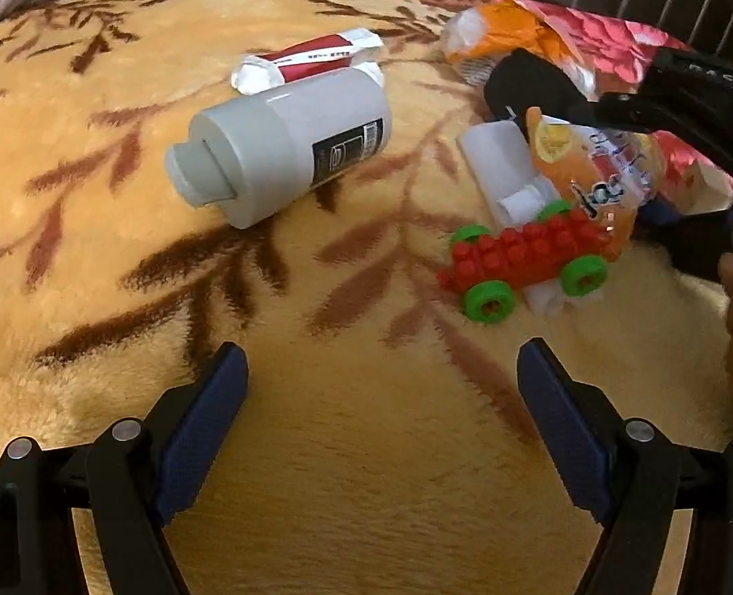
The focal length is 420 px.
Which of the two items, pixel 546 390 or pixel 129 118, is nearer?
pixel 546 390

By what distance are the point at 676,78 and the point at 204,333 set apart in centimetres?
21.5

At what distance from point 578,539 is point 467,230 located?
129 millimetres

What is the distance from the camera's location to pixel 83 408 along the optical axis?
0.102 m

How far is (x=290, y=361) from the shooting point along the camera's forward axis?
13.3 centimetres

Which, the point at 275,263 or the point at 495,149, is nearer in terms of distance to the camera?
the point at 275,263

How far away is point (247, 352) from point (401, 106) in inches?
7.19

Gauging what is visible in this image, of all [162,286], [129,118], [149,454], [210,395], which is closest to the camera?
[149,454]

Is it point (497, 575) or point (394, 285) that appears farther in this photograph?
point (394, 285)

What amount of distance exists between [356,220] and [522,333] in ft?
0.282

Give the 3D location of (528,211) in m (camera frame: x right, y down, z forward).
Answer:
(0.071, -0.037, 0.169)

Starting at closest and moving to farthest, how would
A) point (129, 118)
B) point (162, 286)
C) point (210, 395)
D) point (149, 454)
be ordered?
1. point (149, 454)
2. point (210, 395)
3. point (162, 286)
4. point (129, 118)

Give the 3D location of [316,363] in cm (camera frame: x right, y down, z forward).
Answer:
(-1.6, 2.2, 13.4)

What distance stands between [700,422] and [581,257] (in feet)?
0.335

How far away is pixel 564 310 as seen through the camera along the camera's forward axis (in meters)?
0.171

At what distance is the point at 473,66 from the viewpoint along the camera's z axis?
0.247m

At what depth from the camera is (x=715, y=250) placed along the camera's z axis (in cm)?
17.5

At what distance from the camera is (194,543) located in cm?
8.7

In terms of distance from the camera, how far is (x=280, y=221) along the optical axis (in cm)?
17.2

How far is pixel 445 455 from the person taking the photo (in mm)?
114

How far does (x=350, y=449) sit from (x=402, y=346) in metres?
0.045

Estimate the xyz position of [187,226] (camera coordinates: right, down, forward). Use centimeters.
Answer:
(-7.4, -2.8, 15.9)

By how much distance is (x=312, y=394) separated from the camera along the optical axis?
125 mm
